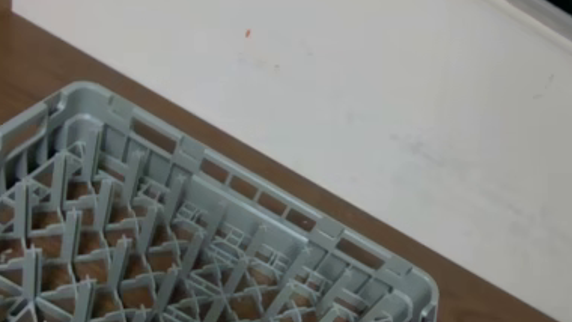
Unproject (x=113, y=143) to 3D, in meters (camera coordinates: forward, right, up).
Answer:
(0.620, -0.211, 0.020)

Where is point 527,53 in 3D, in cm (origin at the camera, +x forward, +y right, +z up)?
(56.9, 28.5, 12.7)

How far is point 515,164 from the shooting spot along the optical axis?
25.15 inches

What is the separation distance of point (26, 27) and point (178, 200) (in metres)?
0.395

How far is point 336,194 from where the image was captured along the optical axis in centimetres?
76.0

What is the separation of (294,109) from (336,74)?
0.275ft

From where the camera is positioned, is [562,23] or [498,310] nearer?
[562,23]

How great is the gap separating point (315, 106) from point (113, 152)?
0.274 metres

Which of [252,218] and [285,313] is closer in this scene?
[285,313]

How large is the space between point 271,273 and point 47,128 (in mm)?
303

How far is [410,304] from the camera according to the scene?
1.889 feet

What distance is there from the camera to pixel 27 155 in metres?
0.552

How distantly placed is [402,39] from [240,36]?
0.720ft

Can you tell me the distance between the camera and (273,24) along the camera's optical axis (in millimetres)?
660

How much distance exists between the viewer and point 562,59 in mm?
558

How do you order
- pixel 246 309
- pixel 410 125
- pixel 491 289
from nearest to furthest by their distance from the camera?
pixel 246 309, pixel 410 125, pixel 491 289

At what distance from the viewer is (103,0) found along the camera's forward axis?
2.390ft

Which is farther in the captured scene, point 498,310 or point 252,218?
point 498,310

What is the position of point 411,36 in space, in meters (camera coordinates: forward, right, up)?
(0.606, 0.155, 0.152)

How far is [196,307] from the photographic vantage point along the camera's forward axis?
52.4 centimetres

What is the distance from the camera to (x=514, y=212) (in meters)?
0.675

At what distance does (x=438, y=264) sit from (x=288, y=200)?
0.298 metres

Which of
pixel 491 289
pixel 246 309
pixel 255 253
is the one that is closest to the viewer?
pixel 246 309
